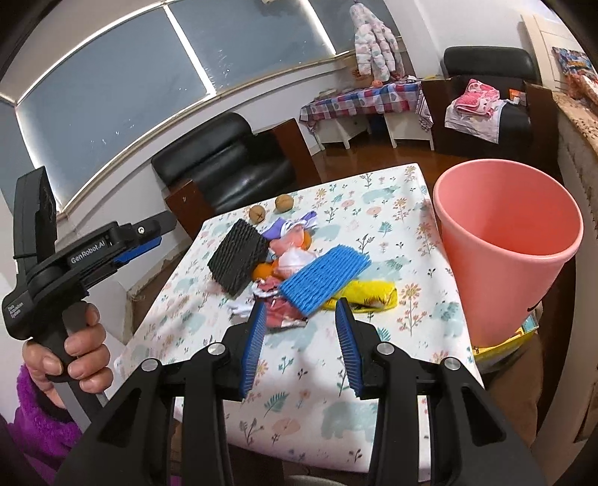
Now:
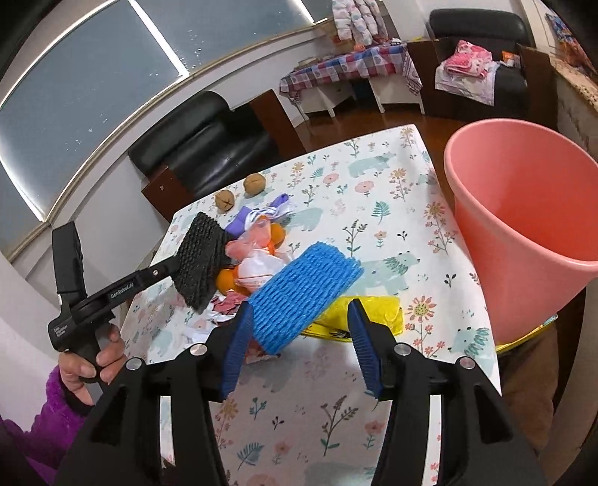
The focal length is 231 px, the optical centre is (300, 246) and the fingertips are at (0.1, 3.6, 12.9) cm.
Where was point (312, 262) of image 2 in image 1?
[333, 258]
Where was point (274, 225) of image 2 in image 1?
[305, 232]
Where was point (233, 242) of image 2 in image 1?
[275, 241]
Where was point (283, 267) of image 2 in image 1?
[312, 260]
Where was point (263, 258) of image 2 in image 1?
[299, 253]
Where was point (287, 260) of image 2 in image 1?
[315, 256]
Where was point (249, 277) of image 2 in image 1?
[287, 266]
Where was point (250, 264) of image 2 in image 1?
[288, 257]
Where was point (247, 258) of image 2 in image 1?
[287, 252]
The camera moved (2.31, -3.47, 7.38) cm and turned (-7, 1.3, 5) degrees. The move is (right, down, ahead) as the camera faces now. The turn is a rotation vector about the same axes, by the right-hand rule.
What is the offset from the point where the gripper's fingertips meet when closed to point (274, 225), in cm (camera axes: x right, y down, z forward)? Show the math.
Match in image 1: (305, 232)
Lens distortion: small
With the camera's turn undone = (305, 232) rotated by (7, -1.3, -5) degrees = (297, 203)
Disparity in x = 297 − 274 = 23 px
Pixels from centre = 297 − 300 = -3 px
Depth = (focal length × move right − pixels from centre × move ahead) ÷ disparity = (231 × 2.31 − (-3) × 7.38) ÷ 23 = (533.61 − (-22.14)) ÷ 23 = 555.75 ÷ 23 = 24.2 cm
Right of the camera = (x − centre x) × depth ÷ focal length = (274 − 300) × 24.2 ÷ 231 = -2.7 cm
Down from the camera = (y − centre y) × depth ÷ focal length = (225 − 246) × 24.2 ÷ 231 = -2.2 cm
Offset = (right, down, depth) − fingertips = (-2.7, -2.2, 24.2) − (0.1, 3.6, 12.9) = (-2.8, -5.8, 11.3) cm
If I closed now, would that point be between the fingertips? no
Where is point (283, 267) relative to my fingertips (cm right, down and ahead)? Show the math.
Match in image 1: (312, 260)
Lens distortion: small
With the camera's turn undone = (312, 260) rotated by (7, -1.3, -5) degrees = (307, 231)
Disparity in y = 231 − 267 = -36 px
Pixels from centre = 231 − 246 = -15 px
Depth = (focal length × move down − pixels from centre × move ahead) ÷ disparity = (231 × (-3.47) − (-15) × 7.38) ÷ (-36) = (-801.57 − (-110.7)) ÷ (-36) = -690.87 ÷ (-36) = 19.2 cm
Right of the camera = (x − centre x) × depth ÷ focal length = (283 − 300) × 19.2 ÷ 231 = -1.4 cm
Down from the camera = (y − centre y) × depth ÷ focal length = (267 − 246) × 19.2 ÷ 231 = 1.7 cm
Offset = (right, down, depth) − fingertips = (-1.4, 1.7, 19.2) − (0.1, 3.6, 12.9) = (-1.5, -1.9, 6.3) cm
If I closed now, would that point be between the fingertips? no
